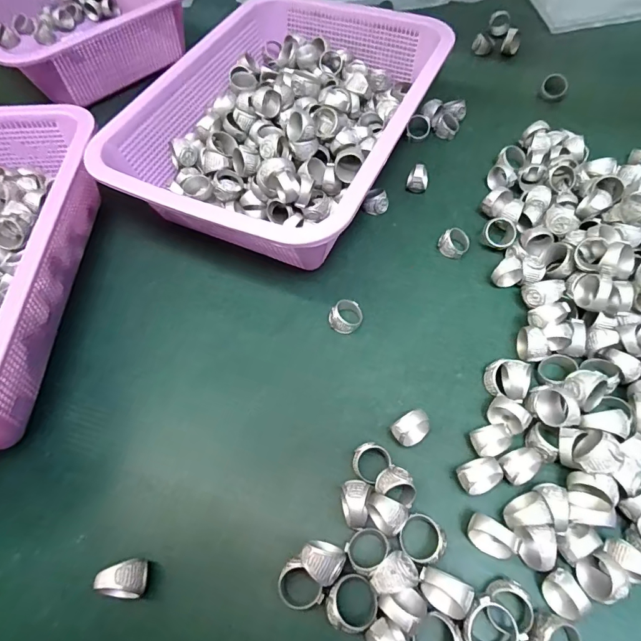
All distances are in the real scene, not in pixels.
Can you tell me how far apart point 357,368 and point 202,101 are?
0.998 ft

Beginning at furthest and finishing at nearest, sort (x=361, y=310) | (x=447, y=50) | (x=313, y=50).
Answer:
(x=313, y=50) → (x=447, y=50) → (x=361, y=310)

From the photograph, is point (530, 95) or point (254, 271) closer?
point (254, 271)

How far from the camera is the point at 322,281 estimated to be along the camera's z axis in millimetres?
351

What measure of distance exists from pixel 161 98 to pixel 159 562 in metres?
0.364

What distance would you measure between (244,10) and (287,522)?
0.477 metres

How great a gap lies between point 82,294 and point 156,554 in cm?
21.8

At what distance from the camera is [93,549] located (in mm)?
263

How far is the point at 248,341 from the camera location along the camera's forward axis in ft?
1.092

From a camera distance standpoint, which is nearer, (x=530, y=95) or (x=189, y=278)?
(x=189, y=278)

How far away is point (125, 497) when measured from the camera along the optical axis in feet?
0.912

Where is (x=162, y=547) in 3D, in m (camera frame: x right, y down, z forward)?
(-0.097, 0.139, 0.263)

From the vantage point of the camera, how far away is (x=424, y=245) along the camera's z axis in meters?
0.364

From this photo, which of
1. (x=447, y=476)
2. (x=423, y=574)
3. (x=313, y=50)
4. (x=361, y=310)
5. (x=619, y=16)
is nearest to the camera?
(x=423, y=574)

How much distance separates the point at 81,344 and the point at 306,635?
0.841ft

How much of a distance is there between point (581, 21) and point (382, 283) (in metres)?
0.469

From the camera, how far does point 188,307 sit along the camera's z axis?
0.351m

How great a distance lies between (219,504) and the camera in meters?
0.274

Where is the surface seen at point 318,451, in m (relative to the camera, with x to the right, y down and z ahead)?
(0.000, 0.088, 0.284)

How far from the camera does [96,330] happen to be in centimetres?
33.9

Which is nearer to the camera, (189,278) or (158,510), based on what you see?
(158,510)

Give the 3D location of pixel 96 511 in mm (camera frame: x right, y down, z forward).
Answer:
(-142, 122, 274)

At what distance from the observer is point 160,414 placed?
303 millimetres
